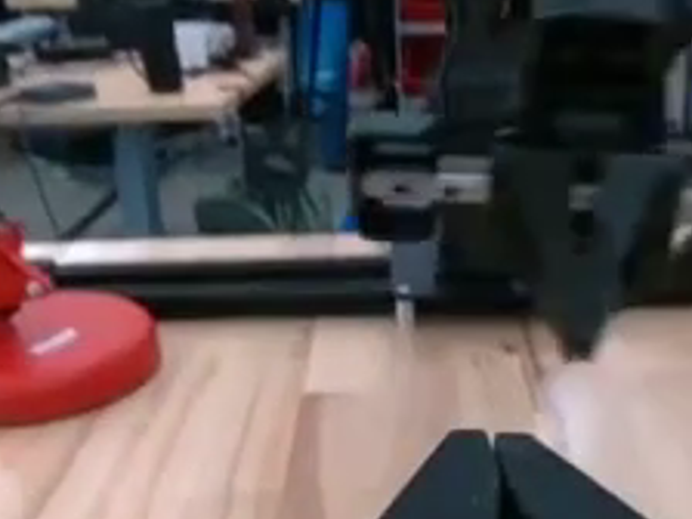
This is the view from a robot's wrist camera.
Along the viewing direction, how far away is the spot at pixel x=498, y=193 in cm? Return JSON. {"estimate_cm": 37.6}
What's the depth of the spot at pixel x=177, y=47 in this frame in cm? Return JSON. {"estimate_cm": 210.2}
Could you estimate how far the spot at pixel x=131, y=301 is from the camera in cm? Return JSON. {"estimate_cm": 67.4}
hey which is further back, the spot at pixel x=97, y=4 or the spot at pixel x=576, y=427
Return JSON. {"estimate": "spot at pixel x=97, y=4"}
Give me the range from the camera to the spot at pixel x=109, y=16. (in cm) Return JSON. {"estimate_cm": 230.3}
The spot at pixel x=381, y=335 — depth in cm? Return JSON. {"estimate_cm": 66.6}
